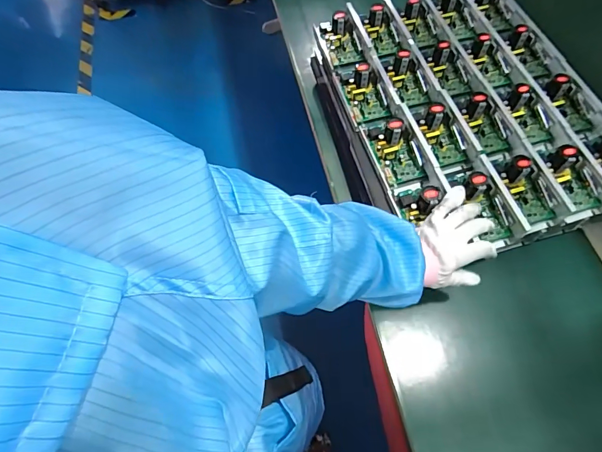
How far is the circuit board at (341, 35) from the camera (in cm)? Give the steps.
Edges: (334, 13), (353, 65)
Real size: about 10.6 cm
Size in pixels = sqrt((353 - 334)^2 + (65 - 13)^2) = 55 px
Focal length: about 380 px
Depth = focal length * real size / size in pixels = 380 * 10.6 / 55 = 73.2 cm
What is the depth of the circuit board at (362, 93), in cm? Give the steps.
Edges: (356, 63), (378, 120)
Real size: about 10.8 cm
Size in pixels = sqrt((378 - 356)^2 + (120 - 63)^2) = 61 px
Depth = focal length * real size / size in pixels = 380 * 10.8 / 61 = 67.3 cm
